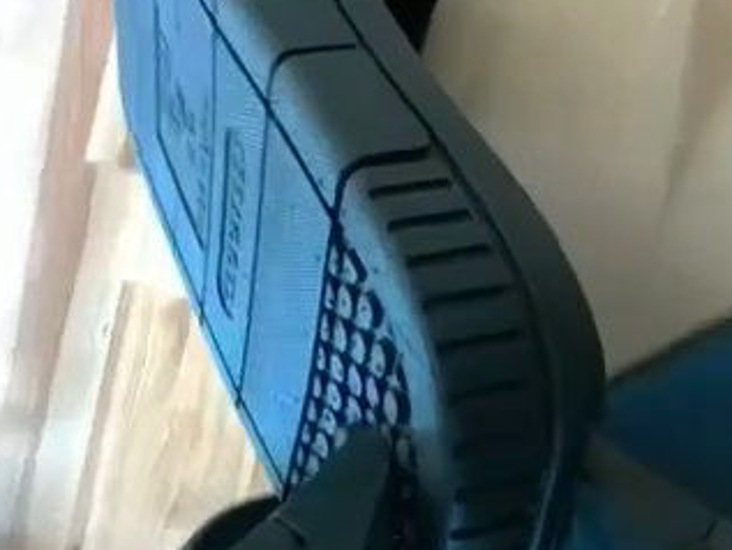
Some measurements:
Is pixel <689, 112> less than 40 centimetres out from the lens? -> yes
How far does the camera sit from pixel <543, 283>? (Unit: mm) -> 89 millimetres
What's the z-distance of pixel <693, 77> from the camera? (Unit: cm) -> 16.3 centimetres
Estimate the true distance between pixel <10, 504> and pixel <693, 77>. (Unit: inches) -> 11.6 inches
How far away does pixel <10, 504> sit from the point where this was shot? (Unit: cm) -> 30.7 centimetres
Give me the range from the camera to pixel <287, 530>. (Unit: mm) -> 70 millimetres
